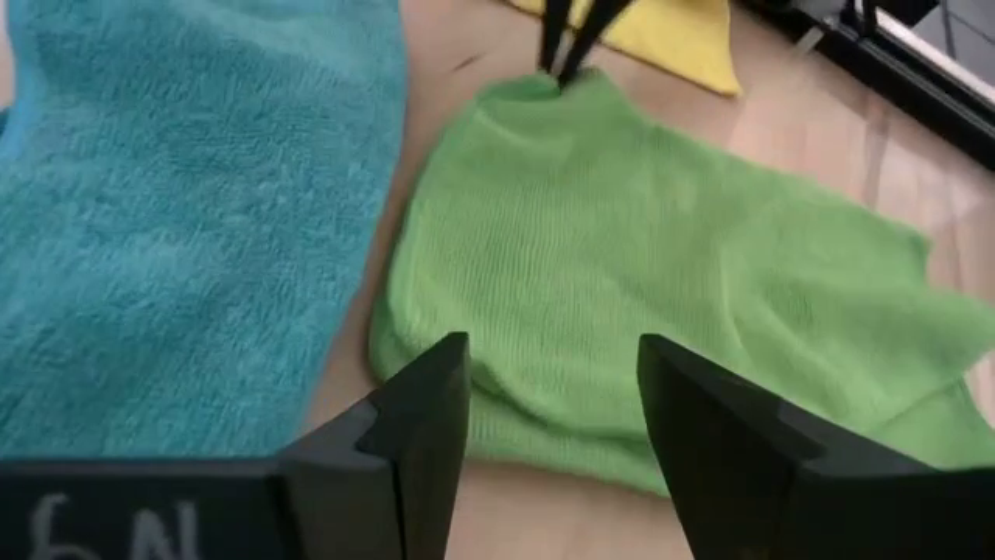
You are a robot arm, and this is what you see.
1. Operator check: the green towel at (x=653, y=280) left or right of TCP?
Right, that's it.
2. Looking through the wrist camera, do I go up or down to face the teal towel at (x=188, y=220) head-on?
The gripper should go up.
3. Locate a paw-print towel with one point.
I don't see any paw-print towel in this image.
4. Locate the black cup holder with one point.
I don't see any black cup holder in this image.
